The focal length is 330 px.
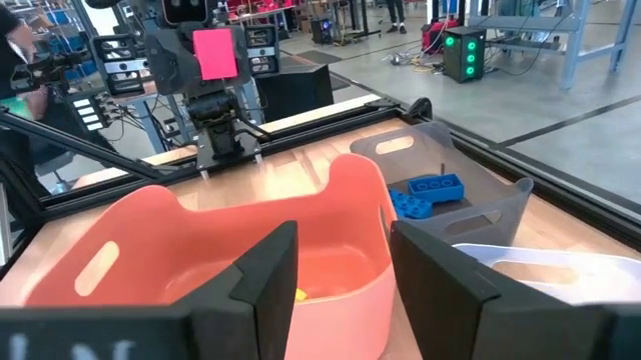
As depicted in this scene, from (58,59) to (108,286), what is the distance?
187.4 centimetres

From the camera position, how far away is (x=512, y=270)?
0.886 feet

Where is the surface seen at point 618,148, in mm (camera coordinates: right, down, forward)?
(1793, -173, 1920)

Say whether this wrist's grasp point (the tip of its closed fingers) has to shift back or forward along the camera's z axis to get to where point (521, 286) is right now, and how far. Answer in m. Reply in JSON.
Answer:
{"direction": "back", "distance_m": 0.046}

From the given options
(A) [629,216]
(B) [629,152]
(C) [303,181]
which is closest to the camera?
(A) [629,216]

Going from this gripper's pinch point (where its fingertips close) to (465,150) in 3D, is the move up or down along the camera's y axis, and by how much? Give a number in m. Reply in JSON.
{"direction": "up", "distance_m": 0.060}

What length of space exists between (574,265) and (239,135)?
0.58 m

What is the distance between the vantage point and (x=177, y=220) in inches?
14.40

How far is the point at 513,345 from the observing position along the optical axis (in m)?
0.05

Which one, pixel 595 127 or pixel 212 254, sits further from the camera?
pixel 595 127

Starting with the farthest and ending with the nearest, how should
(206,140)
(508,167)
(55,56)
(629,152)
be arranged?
(629,152)
(55,56)
(206,140)
(508,167)

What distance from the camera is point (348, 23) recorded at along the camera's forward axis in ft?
17.09

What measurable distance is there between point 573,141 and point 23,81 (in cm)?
301.9

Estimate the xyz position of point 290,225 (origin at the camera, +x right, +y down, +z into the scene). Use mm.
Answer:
(-8, 14, 95)

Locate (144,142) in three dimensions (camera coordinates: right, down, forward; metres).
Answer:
(-1.023, -0.205, 1.894)

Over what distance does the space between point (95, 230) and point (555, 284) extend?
0.40 metres

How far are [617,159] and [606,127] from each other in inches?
17.06

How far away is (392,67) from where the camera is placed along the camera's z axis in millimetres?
4154

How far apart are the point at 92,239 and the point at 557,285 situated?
15.51 inches

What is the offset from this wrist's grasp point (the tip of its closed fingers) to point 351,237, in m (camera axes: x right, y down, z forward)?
(0.026, 0.049, 0.256)

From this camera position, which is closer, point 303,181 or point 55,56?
point 303,181

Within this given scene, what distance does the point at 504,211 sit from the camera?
11.66 inches

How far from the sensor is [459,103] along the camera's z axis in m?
2.88

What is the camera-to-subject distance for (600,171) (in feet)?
5.81

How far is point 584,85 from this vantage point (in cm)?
275.4

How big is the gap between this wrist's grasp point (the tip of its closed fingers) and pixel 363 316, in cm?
11.7

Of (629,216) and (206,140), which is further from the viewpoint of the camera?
(206,140)
